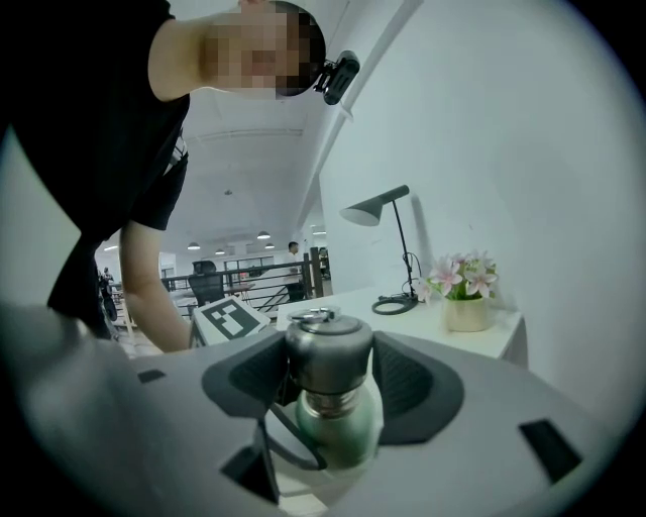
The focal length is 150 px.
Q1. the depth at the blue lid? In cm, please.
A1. Not in this picture

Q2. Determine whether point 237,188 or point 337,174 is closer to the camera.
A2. point 337,174

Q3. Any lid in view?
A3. Yep

